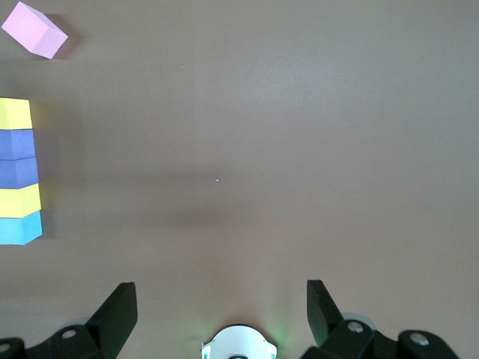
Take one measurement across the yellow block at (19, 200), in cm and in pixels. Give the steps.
Real size: about 5.8 cm
Endpoints: (18, 189), (21, 217)
Size in the image = sqrt((21 - 18)^2 + (217 - 189)^2) = 28 px
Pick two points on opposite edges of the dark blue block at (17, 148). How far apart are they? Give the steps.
Real size: about 5.7 cm
Endpoints: (17, 130), (17, 158)
Size in the image = 158 - 130 = 28 px
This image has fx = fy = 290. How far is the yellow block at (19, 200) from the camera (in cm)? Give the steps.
Distance from the camera = focal length * real size / size in the image = 290 * 5.8 / 28 = 60.1 cm
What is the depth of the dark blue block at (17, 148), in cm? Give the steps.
Distance from the camera = focal length * real size / size in the image = 290 * 5.7 / 28 = 59.0 cm
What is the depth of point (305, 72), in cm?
59.3
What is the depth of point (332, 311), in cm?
11.5
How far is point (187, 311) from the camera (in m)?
0.715
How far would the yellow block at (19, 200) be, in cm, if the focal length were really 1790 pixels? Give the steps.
Distance from the camera = focal length * real size / size in the image = 1790 * 5.8 / 28 = 370.8 cm
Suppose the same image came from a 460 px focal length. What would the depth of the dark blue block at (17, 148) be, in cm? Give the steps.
Distance from the camera = focal length * real size / size in the image = 460 * 5.7 / 28 = 93.6 cm
